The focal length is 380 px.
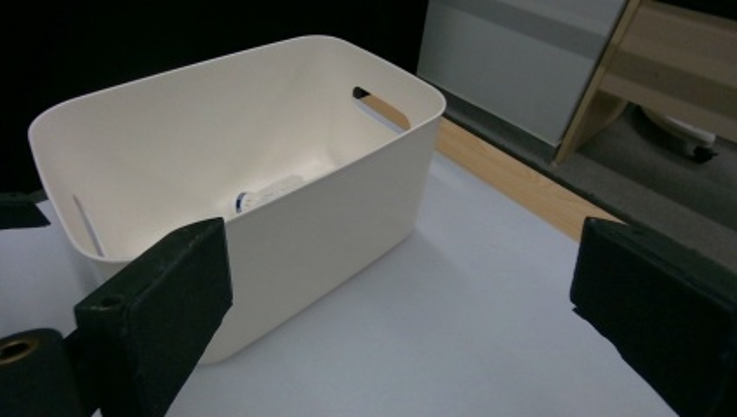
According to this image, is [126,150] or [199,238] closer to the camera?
[199,238]

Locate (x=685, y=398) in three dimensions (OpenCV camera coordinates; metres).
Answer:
(0.056, 0.034, 0.066)

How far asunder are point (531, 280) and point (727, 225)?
4.673 ft

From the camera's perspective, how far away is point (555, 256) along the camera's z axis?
37.3 centimetres

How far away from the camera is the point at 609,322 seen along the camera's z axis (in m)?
0.082

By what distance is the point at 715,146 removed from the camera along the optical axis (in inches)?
62.73

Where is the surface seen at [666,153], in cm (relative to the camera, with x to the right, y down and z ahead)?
(124.4, -22.6, 155.9)

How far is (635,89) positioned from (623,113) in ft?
2.232

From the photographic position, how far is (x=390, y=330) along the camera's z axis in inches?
12.26

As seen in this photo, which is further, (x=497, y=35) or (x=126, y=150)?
(x=497, y=35)

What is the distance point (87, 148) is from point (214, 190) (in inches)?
4.72

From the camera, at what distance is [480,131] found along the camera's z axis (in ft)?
5.127

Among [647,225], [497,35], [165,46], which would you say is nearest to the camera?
[165,46]

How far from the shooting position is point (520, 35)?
132.2 centimetres

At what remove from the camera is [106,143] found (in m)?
0.297

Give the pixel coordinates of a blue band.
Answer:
[245, 200]

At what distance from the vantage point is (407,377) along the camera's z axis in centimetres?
28.5

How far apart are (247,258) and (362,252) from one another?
0.393 ft
